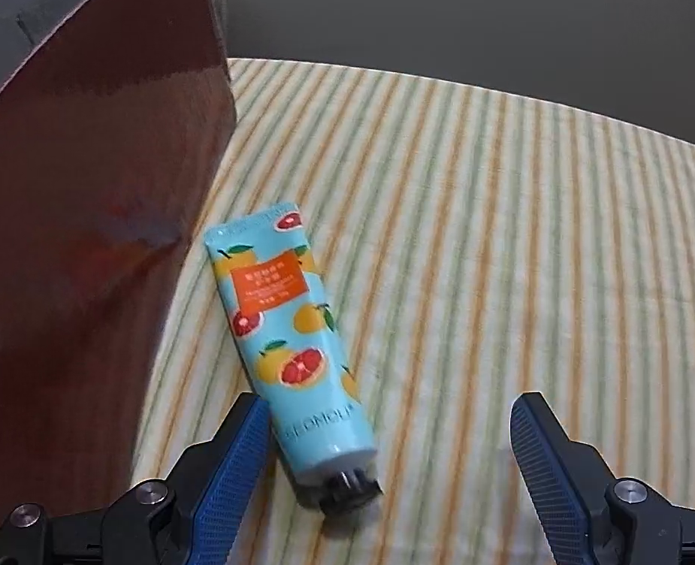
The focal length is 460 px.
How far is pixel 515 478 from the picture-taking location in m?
0.124

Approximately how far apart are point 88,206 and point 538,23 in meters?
0.502

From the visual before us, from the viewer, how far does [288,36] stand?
53.6 centimetres

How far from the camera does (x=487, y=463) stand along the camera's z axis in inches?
5.01

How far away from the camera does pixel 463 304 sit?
0.154m

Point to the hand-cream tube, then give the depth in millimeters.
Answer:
(288,336), 136 millimeters

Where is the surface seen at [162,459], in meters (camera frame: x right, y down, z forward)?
(-0.060, 0.056, 0.132)

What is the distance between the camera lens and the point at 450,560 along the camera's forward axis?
11.4 centimetres

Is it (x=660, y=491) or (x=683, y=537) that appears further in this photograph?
(x=660, y=491)

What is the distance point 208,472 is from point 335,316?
0.257ft

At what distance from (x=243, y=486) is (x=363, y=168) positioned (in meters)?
0.132

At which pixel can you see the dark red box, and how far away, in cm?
[23,270], 8.3 cm

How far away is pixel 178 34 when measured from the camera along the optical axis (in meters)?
0.135

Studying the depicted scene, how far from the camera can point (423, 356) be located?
0.478 feet

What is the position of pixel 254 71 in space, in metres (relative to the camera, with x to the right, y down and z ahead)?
(-0.052, -0.112, 0.227)

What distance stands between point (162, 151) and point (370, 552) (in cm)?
14.1

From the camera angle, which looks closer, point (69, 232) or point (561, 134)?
point (69, 232)

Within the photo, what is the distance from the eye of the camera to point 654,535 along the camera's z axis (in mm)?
56

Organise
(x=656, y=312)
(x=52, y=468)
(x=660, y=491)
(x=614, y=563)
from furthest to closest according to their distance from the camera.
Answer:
(x=656, y=312) > (x=660, y=491) > (x=52, y=468) > (x=614, y=563)
